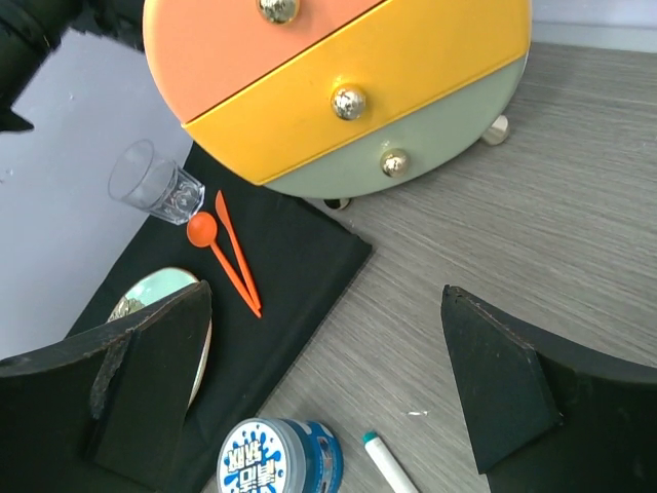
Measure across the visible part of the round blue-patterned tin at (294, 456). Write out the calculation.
Physical size: about 9.0 cm
Edges: (220, 456), (342, 456)
Apparent size = 342 - 220 = 122 px
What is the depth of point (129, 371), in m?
0.09
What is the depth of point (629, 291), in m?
0.25
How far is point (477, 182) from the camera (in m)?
0.34
